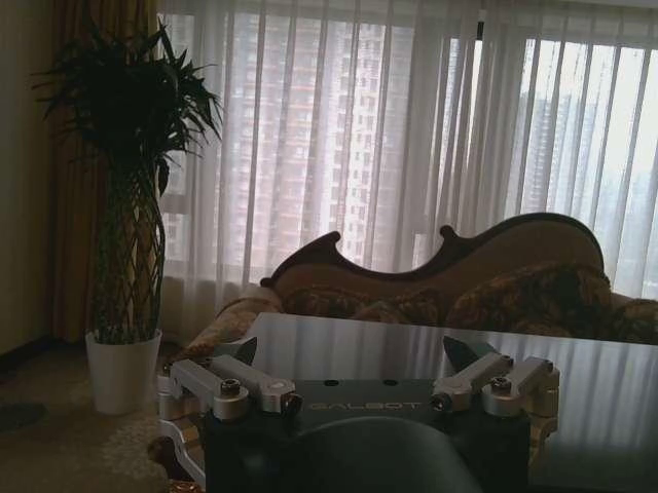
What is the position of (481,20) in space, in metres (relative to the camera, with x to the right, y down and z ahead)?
(0.939, -1.417, 2.463)

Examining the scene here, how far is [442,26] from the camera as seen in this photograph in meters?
2.441

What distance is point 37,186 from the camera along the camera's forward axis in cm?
226.8

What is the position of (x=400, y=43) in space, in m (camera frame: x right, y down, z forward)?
(0.435, -1.257, 2.443)

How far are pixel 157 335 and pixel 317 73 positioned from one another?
1.738 metres

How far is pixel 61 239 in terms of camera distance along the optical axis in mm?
2338

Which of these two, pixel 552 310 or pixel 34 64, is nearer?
pixel 552 310

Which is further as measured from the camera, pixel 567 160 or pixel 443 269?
pixel 567 160

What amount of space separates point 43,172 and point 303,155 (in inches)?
58.79

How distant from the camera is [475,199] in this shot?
8.360 ft

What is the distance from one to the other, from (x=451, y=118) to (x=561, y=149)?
72.9cm

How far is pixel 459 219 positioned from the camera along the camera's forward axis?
2.561 meters

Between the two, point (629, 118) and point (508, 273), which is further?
point (629, 118)

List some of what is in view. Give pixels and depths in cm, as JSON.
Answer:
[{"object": "potted palm", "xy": [126, 205], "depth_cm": 181.5}]

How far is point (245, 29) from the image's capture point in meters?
2.427

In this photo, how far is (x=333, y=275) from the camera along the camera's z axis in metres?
1.930

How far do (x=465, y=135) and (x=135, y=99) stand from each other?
185.9cm

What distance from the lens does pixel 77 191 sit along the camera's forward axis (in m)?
2.318
